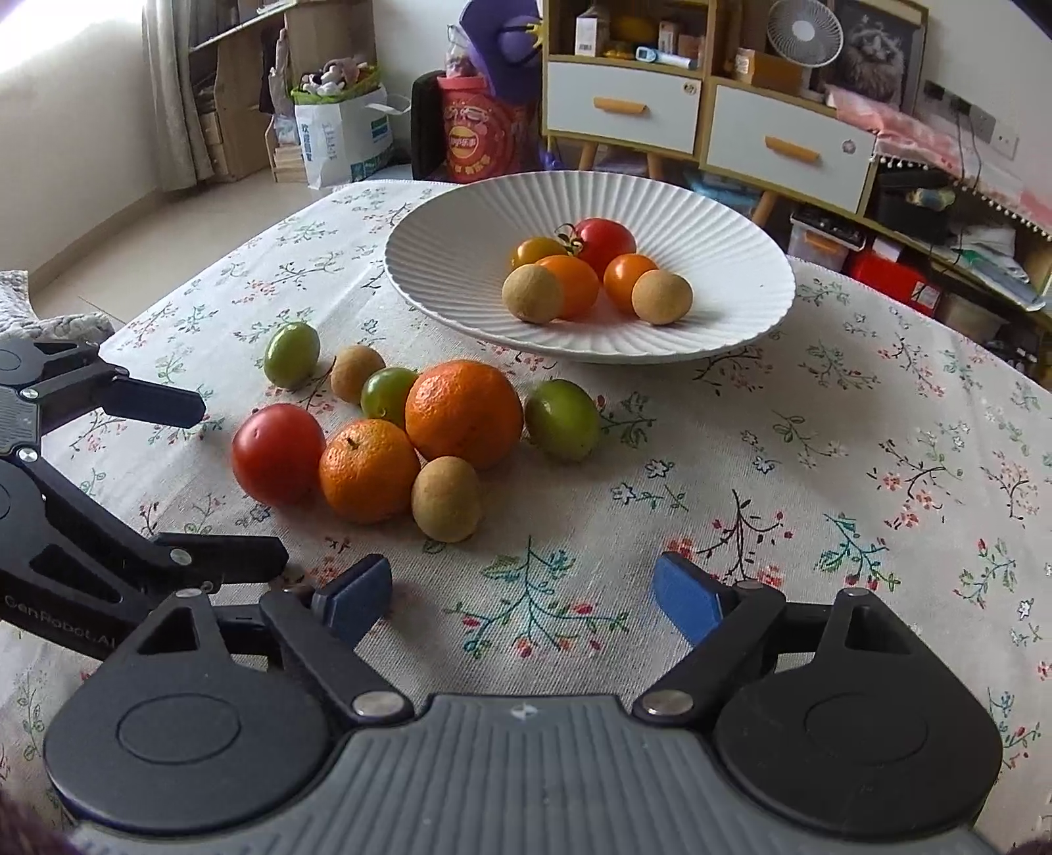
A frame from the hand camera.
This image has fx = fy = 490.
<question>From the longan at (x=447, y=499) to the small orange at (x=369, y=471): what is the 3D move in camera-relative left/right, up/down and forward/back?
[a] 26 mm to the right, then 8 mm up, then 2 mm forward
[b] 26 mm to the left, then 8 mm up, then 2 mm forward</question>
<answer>[b]</answer>
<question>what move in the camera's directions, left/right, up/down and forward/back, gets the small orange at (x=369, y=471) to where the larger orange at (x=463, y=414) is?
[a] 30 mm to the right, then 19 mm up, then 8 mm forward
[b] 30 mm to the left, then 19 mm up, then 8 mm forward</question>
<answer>[a]</answer>
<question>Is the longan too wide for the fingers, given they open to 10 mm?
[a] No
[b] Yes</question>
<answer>[b]</answer>
